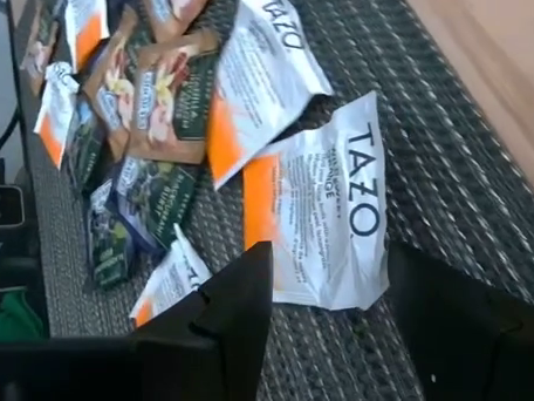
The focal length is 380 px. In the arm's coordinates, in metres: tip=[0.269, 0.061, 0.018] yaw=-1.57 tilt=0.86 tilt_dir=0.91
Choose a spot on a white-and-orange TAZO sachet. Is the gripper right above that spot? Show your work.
White-and-orange TAZO sachet: pixel (322, 224)
Where the gripper would land: (375, 253)
Error right in the image ≈ -0.022 m
Error up in the image ≈ 0.010 m
Image right, in the arm's axes = (cos(yaw), sin(yaw)) = (cos(-1.57), sin(-1.57)) = (0.001, -1.000)
Image up, in the arm's axes = (-sin(yaw), cos(yaw)) = (1.000, 0.001)
Move = error right × image right + error up × image up = -0.022 × (0.001, -1.000) + 0.010 × (1.000, 0.001) = (0.010, 0.022) m
Goal = tip + move = (0.269, 0.061) + (0.010, 0.022) = (0.279, 0.083) m
Distance to move = √(0.010² + 0.022²) = 0.024 m
Lined up (within 0.02 m)? 0.024 ≥ 0.02, so no
